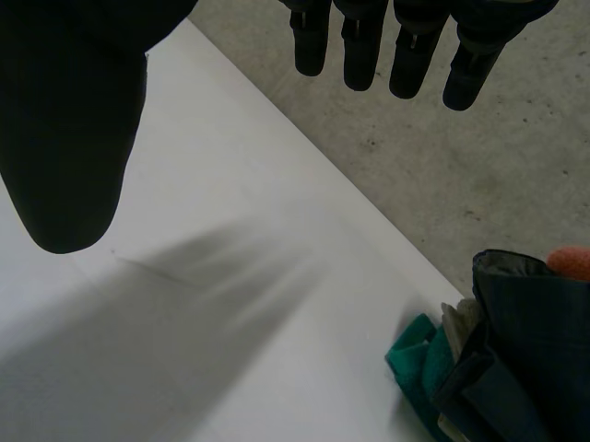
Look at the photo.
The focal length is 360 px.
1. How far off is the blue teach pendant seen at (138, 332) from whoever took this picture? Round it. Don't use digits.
not in frame
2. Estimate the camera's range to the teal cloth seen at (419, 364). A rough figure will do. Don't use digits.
three hundred seven millimetres
